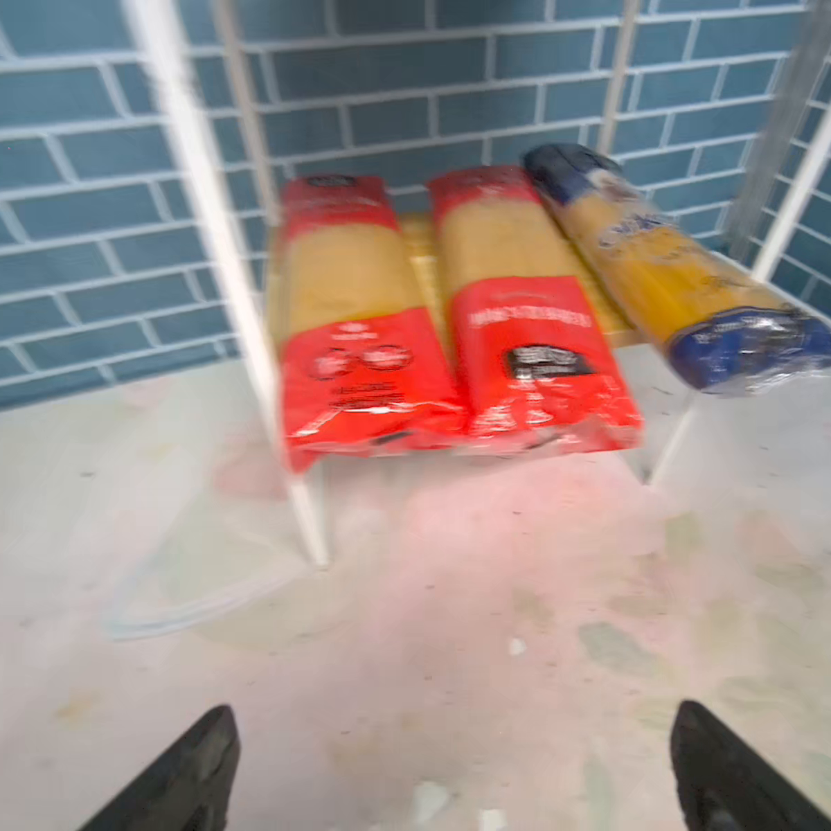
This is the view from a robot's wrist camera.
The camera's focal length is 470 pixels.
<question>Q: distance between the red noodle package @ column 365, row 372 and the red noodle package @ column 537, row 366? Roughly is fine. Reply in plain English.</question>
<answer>It's about 3 inches.</answer>
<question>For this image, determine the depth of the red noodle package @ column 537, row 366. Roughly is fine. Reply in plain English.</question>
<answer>Around 9 inches.</answer>
